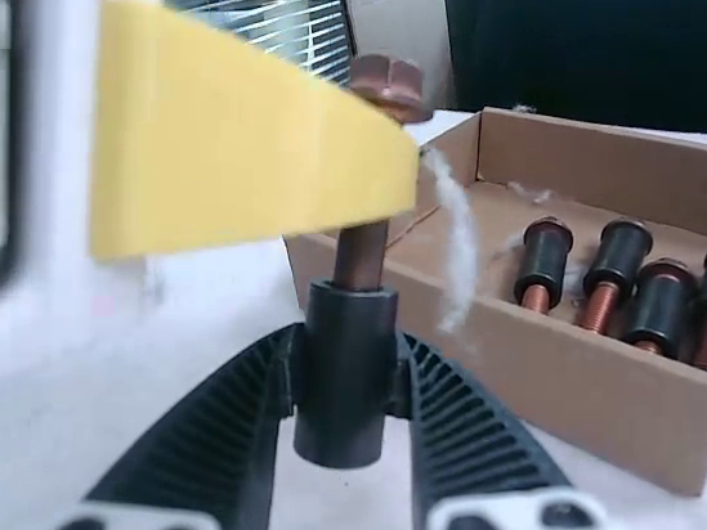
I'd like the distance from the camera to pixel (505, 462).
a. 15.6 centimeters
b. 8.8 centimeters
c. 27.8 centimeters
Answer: b
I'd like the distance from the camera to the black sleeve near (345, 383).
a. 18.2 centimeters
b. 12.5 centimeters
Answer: b
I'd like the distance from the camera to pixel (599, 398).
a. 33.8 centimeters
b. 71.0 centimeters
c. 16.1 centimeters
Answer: c
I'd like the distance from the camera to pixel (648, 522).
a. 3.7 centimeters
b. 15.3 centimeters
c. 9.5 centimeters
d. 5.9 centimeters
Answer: b
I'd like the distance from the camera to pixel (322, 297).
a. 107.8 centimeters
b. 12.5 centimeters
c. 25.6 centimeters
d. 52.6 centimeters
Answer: b
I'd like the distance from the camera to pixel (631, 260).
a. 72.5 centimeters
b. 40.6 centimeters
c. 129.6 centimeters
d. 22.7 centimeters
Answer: d
